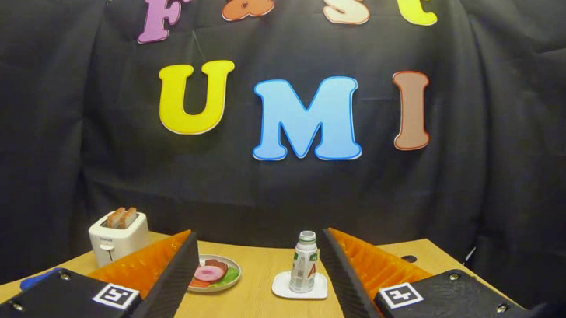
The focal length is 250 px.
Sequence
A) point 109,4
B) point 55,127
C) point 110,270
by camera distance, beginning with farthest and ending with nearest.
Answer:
1. point 109,4
2. point 55,127
3. point 110,270

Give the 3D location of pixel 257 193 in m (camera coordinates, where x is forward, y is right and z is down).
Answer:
(0.790, -0.079, 0.129)

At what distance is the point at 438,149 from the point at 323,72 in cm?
50.6

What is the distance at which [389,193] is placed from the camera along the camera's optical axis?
771 millimetres

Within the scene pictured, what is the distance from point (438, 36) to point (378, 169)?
2.126 feet

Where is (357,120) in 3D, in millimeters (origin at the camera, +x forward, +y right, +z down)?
(759, 236, -132)

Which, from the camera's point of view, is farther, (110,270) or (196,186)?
(196,186)

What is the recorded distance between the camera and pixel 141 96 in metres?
0.793

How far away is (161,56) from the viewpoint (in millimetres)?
783

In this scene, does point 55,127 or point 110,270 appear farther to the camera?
point 55,127

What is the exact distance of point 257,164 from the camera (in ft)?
2.570

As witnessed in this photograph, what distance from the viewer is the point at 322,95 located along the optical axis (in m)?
0.754

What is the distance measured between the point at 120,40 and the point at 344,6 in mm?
944

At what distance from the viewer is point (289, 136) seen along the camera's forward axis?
767mm

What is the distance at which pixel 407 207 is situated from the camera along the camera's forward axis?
2.535ft

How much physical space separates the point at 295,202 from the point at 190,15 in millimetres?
885

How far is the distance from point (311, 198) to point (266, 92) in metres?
0.412

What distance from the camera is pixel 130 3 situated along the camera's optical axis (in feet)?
2.546

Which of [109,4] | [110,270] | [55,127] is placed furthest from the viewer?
[109,4]

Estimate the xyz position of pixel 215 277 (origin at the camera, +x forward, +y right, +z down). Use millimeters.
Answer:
(548, -159, 349)

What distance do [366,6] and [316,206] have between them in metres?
0.846

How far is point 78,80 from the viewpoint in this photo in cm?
75.8
